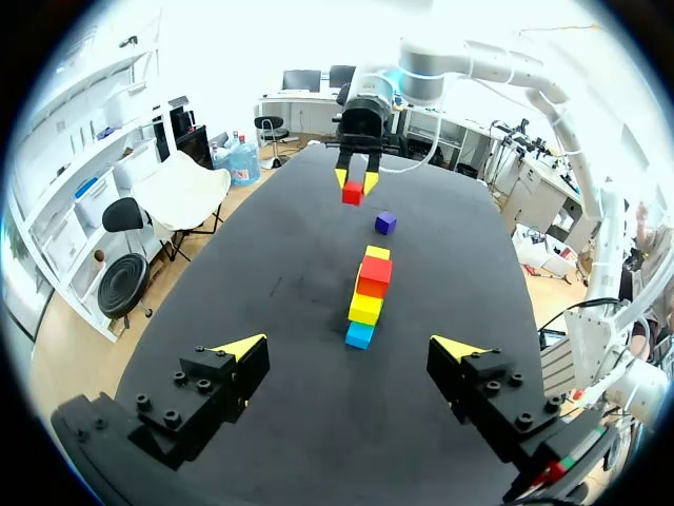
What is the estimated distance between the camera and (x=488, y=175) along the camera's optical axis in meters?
2.26

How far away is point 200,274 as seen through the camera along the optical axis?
33.1cm

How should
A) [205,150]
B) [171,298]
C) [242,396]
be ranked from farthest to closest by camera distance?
[205,150], [171,298], [242,396]

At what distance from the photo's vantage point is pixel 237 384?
6.7cm

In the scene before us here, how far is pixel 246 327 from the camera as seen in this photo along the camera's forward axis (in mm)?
283

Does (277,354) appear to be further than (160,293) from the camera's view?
No

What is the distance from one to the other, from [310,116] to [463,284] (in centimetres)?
340.5

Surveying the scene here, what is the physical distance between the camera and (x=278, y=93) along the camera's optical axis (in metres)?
2.37

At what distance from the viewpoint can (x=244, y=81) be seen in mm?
1749

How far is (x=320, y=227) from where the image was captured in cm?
43.8

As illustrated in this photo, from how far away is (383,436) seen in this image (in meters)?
0.20

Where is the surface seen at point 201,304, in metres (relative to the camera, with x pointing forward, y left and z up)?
(0.294, 0.233, -0.074)

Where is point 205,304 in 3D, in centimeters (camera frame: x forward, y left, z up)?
(29.6, 22.5, -7.4)

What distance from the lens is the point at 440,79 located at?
296 millimetres

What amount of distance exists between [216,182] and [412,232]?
1228mm

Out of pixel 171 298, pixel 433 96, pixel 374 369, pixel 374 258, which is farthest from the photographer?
pixel 433 96

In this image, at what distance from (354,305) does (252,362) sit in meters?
0.15

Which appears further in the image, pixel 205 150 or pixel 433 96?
pixel 205 150

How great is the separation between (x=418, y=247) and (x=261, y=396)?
0.38 meters

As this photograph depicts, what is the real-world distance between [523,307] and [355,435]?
0.39 meters

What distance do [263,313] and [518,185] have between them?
234.2 centimetres

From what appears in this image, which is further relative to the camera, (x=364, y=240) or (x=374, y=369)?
(x=364, y=240)

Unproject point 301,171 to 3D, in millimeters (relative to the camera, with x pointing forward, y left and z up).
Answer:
(596, 131, 249)
